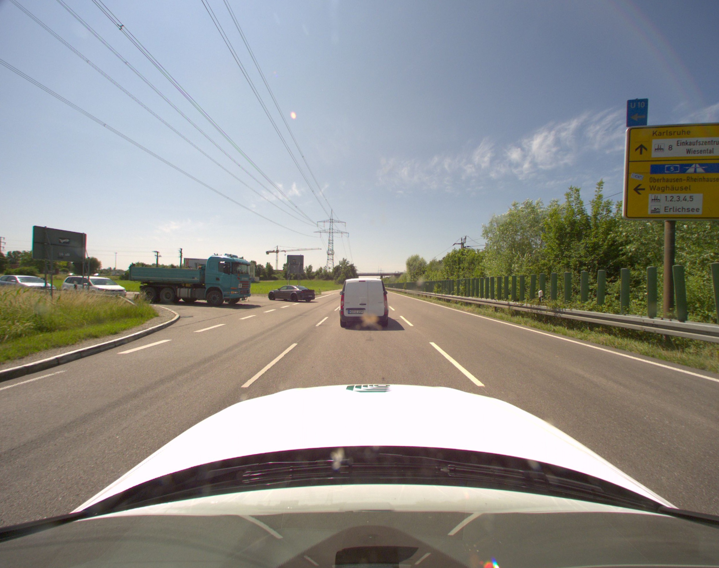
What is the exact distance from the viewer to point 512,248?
57.7 feet

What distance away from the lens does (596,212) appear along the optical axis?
37.6 ft

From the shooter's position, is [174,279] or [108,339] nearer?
[108,339]

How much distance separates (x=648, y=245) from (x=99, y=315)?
1945 centimetres

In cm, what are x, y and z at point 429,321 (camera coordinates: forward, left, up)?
(1109, -267, -157)

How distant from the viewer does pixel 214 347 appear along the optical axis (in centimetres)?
670

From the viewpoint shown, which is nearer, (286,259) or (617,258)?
(617,258)

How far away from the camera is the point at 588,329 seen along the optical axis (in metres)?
8.05

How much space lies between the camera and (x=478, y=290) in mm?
16571

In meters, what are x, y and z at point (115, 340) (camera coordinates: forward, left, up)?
(6.92, 6.40, -1.47)

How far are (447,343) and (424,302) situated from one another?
53.5 ft

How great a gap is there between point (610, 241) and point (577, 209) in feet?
9.10

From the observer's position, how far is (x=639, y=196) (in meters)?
7.31

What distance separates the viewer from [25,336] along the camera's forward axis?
680cm

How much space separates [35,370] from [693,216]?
1523cm

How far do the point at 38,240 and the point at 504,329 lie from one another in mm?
21497

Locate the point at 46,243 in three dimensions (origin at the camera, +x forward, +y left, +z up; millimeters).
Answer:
(13516, 15989, 1934)

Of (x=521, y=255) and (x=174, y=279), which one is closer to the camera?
(x=521, y=255)

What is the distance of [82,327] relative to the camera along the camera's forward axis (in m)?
8.41

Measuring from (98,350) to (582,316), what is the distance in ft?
42.3

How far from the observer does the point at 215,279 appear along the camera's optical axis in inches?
704

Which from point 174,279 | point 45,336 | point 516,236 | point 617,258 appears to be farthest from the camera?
point 516,236

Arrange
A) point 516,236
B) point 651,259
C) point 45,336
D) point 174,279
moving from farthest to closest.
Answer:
1. point 516,236
2. point 174,279
3. point 651,259
4. point 45,336
